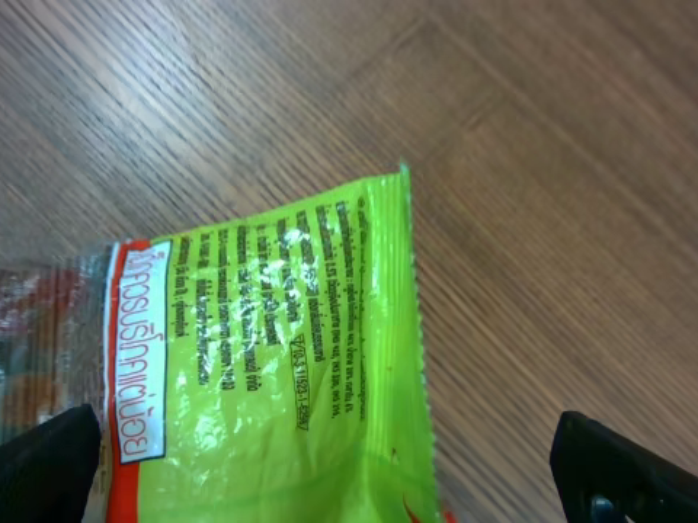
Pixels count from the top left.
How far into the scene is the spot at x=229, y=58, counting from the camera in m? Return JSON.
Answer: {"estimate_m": 0.147}
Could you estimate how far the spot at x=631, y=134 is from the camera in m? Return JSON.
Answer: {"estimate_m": 0.166}
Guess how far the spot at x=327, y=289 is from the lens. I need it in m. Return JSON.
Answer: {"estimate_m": 0.103}
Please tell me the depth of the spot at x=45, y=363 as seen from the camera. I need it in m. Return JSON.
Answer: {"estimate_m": 0.113}
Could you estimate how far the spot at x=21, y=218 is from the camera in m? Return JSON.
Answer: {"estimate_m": 0.130}
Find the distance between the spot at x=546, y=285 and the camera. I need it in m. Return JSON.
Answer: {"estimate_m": 0.153}
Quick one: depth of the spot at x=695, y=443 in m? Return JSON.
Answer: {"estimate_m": 0.154}
